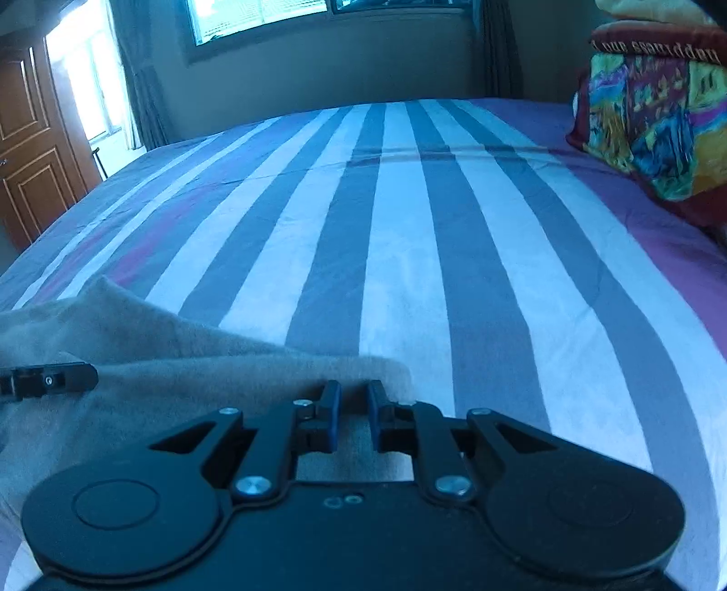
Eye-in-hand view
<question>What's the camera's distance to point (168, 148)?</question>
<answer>97.7 centimetres</answer>
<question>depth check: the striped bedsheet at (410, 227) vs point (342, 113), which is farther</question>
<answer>point (342, 113)</answer>
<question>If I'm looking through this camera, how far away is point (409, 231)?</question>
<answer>28.0 centimetres</answer>
